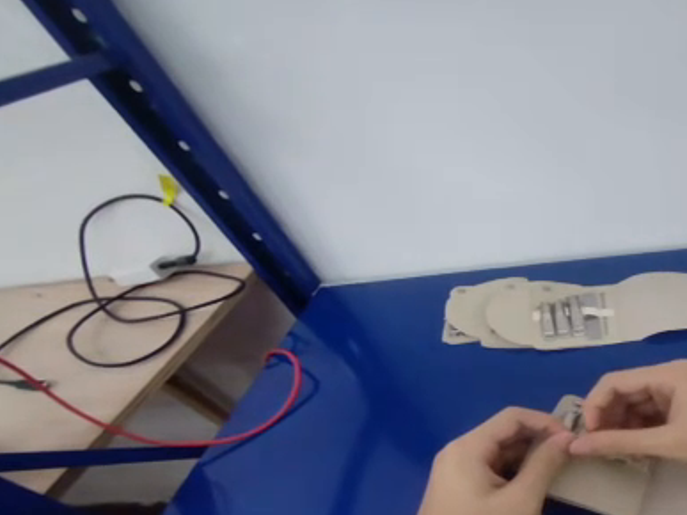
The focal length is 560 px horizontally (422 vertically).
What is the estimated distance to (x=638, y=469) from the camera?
274 millimetres

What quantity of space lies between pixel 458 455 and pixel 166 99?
0.460 m

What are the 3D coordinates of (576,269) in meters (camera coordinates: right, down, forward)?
(0.223, 0.009, 0.531)

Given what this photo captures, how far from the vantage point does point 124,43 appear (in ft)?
1.806

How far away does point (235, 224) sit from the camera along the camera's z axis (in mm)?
645

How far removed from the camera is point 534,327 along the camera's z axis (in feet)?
1.444

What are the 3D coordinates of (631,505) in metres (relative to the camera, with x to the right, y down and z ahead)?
(0.149, 0.176, 0.249)

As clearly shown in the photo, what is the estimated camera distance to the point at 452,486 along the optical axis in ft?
0.861

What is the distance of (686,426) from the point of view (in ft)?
0.781

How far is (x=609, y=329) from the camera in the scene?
1.358ft

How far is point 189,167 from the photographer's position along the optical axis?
609 mm

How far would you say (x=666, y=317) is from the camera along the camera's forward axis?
0.401 meters

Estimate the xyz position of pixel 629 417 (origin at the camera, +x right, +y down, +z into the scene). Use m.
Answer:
(0.166, 0.124, 0.293)
